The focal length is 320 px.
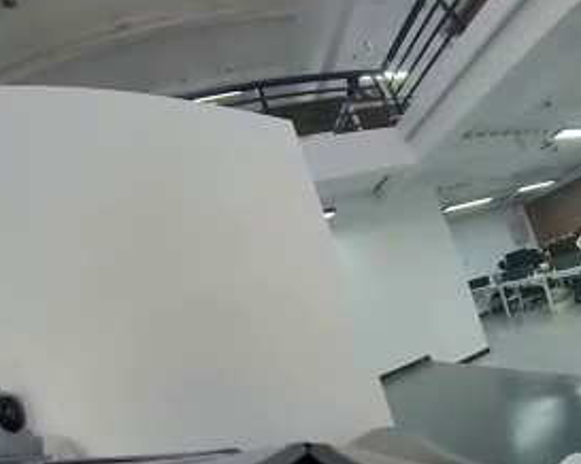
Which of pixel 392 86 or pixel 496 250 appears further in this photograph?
pixel 496 250

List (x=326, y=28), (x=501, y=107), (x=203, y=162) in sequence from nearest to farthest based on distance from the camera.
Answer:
(x=203, y=162) → (x=501, y=107) → (x=326, y=28)

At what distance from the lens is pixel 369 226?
4357mm

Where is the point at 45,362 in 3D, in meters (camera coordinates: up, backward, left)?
(-0.422, -0.932, 0.878)

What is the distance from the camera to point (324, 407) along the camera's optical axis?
109.7cm

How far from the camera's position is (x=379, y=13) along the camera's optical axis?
4.908 m

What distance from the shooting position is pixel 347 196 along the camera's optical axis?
14.673 feet

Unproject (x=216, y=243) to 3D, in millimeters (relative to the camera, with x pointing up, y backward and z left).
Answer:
(-41, -1231, 286)

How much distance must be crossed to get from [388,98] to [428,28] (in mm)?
931

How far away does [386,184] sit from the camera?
4.170m

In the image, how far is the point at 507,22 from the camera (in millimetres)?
1834

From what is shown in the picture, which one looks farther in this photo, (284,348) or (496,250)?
(496,250)

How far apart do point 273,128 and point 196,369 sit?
1087 mm

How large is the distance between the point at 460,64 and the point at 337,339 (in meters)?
2.417

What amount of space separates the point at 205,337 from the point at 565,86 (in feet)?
13.192

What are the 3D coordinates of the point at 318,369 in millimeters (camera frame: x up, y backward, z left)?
(-522, -1145, -102)

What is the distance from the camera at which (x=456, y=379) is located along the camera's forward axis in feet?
9.261

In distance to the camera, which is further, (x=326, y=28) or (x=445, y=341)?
(x=326, y=28)

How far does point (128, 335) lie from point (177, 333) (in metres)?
0.175

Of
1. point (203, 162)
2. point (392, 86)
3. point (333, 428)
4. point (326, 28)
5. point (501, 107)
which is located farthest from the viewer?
point (326, 28)

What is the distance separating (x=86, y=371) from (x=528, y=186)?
6.755 meters

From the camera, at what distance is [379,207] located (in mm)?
4465

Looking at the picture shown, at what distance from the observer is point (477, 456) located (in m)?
1.448
